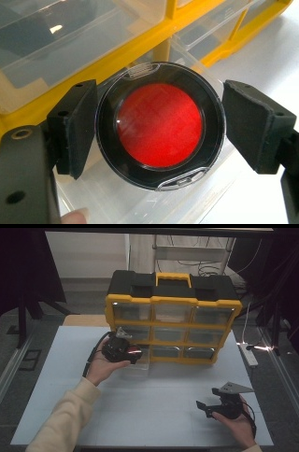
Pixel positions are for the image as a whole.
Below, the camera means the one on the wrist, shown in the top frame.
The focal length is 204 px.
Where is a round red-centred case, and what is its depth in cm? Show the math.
Position in the image: (160, 126)
Edge pixels: (96, 126), (224, 126)
Size in the image = 224 - 96 = 128 px
Physical size: about 5.5 cm
Distance = focal length * physical size / size in the image = 204 * 5.5 / 128 = 8.8 cm
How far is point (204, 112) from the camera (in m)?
0.090
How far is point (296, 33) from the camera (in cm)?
30.6
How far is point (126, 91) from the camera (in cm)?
9.1
